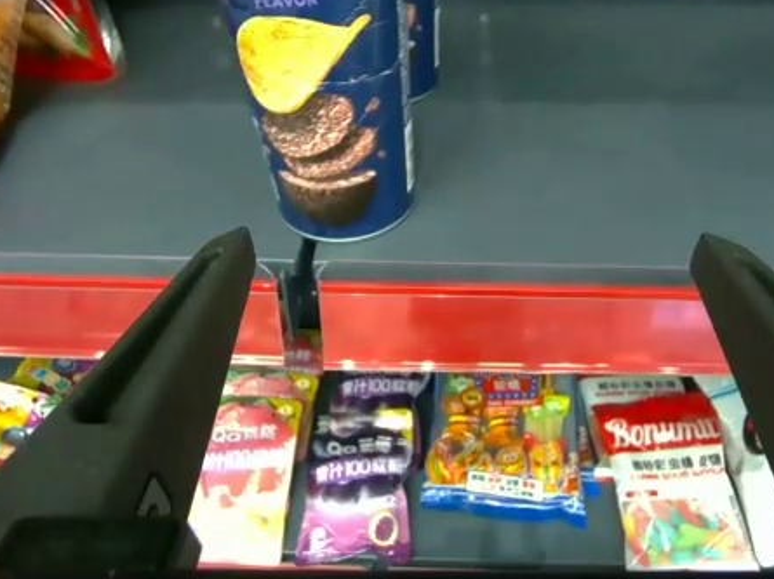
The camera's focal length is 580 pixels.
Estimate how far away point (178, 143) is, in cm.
32.3
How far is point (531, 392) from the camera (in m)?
0.649
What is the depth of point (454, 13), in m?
0.438
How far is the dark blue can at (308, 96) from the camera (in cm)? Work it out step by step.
Real size ≈ 6.1 cm
Edges: (252, 98), (410, 93)
Size in the image = √((410 − 252)² + (98 − 93)²) = 158 px
Distance from the camera = focal length × real size ÷ size in the image = 580 × 6.1 ÷ 158 = 22.4 cm
